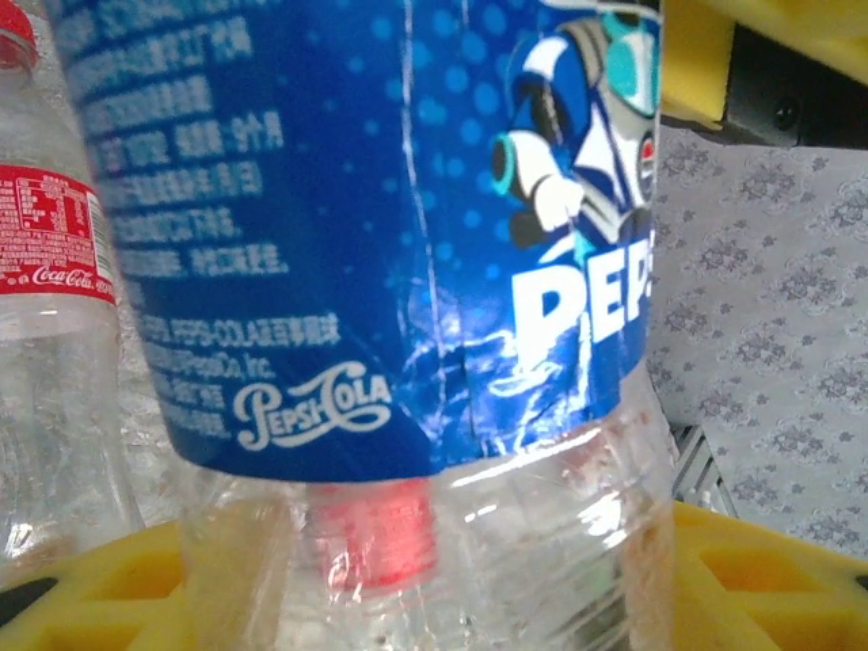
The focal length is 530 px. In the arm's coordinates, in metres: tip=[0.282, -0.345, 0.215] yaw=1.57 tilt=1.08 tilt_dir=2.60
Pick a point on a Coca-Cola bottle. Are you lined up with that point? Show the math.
Coca-Cola bottle: at (54, 341)
Spot straight below the gripper: (130, 542)
Gap right in the image: about -0.047 m
Gap up in the image: about 0.079 m
Image right, in the arm's axes = (cos(yaw), sin(yaw)) = (cos(1.57), sin(1.57)) = (0.001, 1.000)
Image up, in the arm's axes = (-sin(yaw), cos(yaw)) = (-1.000, 0.001)
Move = gap right * image right + gap up * image up = -0.047 * (0.001, 1.000) + 0.079 * (-1.000, 0.001) = (-0.079, -0.047) m
New position = tip + move = (0.282, -0.345) + (-0.079, -0.047) = (0.203, -0.392) m
Length of the move = sqrt((-0.079)^2 + (-0.047)^2) = 0.092 m
Lined up (within 0.02 m)? 0.092 >= 0.02, so no
